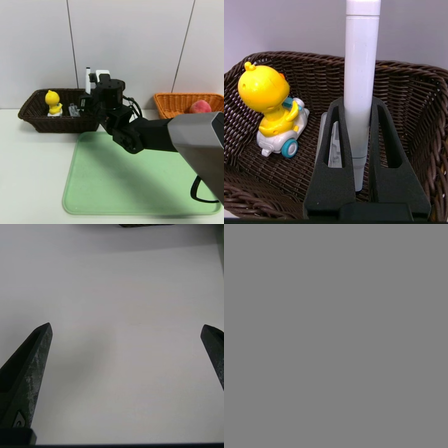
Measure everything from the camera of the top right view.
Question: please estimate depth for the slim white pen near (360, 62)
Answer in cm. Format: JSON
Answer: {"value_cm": 10.8}

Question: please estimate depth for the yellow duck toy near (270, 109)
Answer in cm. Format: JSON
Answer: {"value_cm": 23.8}

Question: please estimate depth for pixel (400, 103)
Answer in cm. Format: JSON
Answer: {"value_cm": 24.6}

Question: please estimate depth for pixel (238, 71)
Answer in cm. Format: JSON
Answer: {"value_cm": 29.9}

